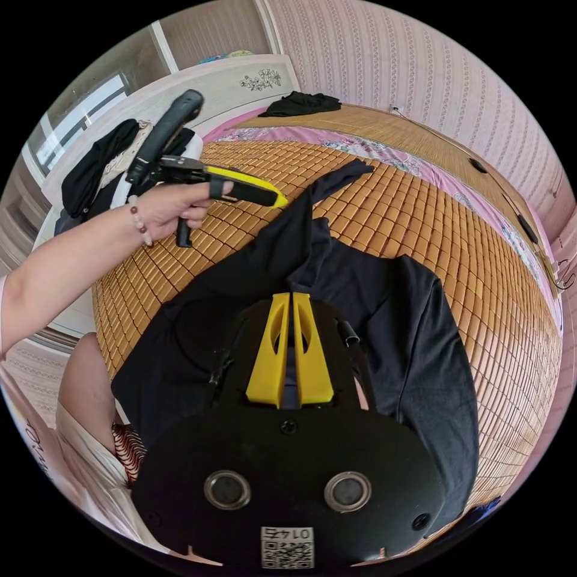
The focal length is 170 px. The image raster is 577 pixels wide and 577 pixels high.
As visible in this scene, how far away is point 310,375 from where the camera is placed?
0.213ft

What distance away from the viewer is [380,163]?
13.57 inches

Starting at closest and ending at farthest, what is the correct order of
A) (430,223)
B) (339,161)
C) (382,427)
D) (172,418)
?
(382,427)
(172,418)
(430,223)
(339,161)

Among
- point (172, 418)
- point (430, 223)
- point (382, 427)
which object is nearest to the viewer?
point (382, 427)

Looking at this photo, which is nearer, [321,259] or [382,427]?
[382,427]

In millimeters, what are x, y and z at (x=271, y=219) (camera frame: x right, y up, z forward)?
(-30, 141, 300)

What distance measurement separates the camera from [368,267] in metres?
0.24

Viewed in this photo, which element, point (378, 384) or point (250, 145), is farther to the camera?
point (250, 145)

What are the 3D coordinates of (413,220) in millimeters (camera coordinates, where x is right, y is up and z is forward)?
(244, 142, 255)

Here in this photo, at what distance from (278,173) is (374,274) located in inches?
13.38

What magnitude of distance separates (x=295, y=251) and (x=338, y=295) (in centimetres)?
9.4

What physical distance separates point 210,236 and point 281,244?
156 millimetres

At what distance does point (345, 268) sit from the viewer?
24.4cm

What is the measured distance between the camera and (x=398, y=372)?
0.18 metres

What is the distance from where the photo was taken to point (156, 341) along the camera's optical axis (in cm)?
23.1

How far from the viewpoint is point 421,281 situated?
19.5 centimetres

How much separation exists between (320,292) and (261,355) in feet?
0.58

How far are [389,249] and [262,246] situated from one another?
8.31 inches

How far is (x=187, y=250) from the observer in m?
0.30

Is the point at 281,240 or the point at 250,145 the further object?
the point at 250,145

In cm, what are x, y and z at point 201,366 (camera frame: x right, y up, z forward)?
(-12.0, -9.9, 20.3)

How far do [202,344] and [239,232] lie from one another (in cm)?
20.6

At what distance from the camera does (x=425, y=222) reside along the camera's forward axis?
249 mm
